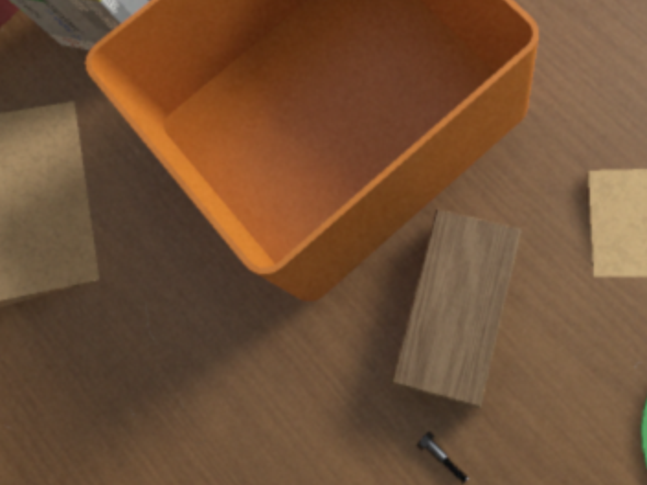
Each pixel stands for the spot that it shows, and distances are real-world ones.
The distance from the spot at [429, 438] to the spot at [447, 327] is 0.052 metres.
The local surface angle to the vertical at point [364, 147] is 90 deg.
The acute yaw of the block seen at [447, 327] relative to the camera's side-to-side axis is 74 deg.
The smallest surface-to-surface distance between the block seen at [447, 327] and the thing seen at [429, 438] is 0.016 metres.
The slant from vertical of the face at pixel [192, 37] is 0 deg.
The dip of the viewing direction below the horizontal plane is 74 deg.
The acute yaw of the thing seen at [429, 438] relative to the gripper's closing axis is 43 deg.
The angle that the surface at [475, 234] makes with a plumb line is 90 deg.
